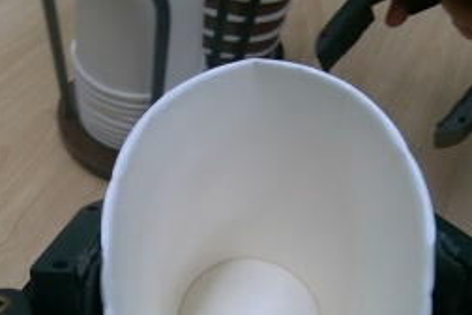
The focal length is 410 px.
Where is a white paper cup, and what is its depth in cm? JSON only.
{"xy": [268, 231], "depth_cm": 13.0}
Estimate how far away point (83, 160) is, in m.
0.246
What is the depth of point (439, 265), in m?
0.077
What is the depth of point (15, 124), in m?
0.264
